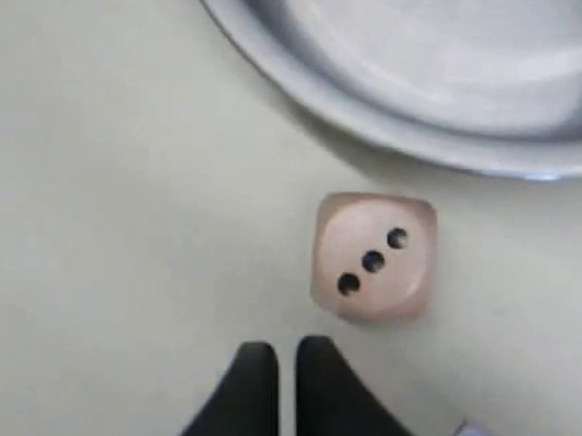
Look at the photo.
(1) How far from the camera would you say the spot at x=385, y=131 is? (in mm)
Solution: 153 millimeters
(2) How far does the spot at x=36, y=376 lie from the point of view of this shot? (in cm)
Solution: 20.8 centimeters
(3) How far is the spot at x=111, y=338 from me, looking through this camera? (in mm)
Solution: 205 millimeters
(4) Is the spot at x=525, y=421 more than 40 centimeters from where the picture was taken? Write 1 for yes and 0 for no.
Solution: 0
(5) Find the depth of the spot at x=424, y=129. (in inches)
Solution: 6.0 inches
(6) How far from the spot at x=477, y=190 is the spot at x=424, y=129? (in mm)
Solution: 47 millimeters
